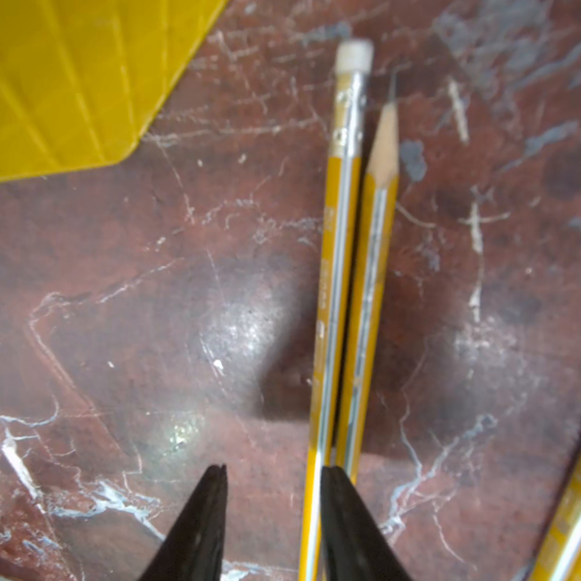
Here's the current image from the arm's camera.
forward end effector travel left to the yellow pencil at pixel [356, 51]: 1.5 centimetres
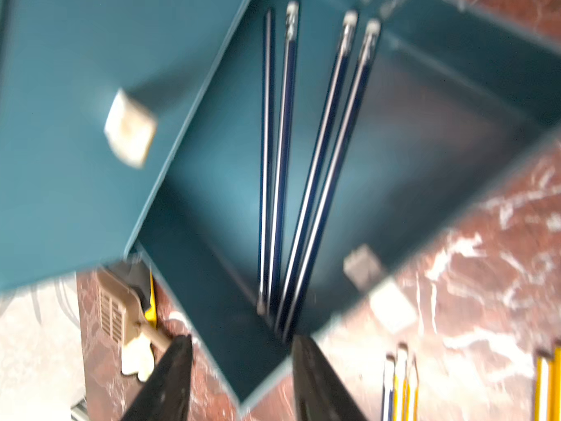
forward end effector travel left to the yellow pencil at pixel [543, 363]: 4.8 centimetres
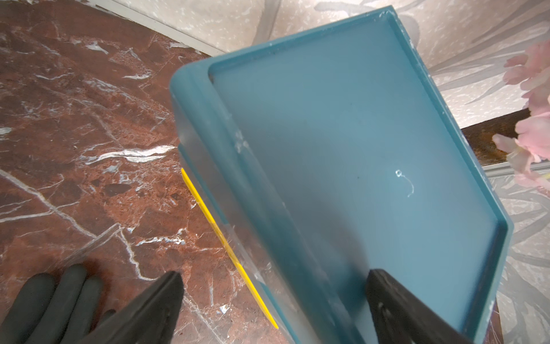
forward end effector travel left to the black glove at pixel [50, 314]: 4.6 centimetres
